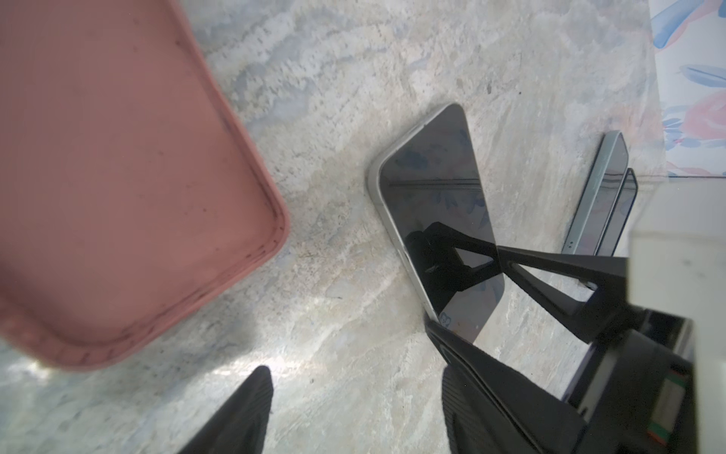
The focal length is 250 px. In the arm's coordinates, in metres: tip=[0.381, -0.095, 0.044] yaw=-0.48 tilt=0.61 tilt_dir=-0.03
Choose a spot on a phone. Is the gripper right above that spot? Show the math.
Phone: at (424, 183)
Spot straight below the gripper: (316, 333)
Gap right in the image ~ 0.059 m
Gap up in the image ~ 0.064 m
Image right, in the arm's axes = (cos(yaw), sin(yaw)) = (cos(-0.48), sin(-0.48)) = (0.887, -0.462)
Image up, in the arm's axes = (-sin(yaw), cos(yaw)) = (0.462, 0.887)
Move = gap right * image right + gap up * image up = 0.059 * (0.887, -0.462) + 0.064 * (0.462, 0.887) = (0.082, 0.030) m
New position = tip + move = (0.381, -0.095) + (0.082, 0.030) = (0.463, -0.065) m
Length of the move = sqrt(0.082**2 + 0.030**2) = 0.087 m
Lined up (within 0.02 m)? 0.087 >= 0.02, so no
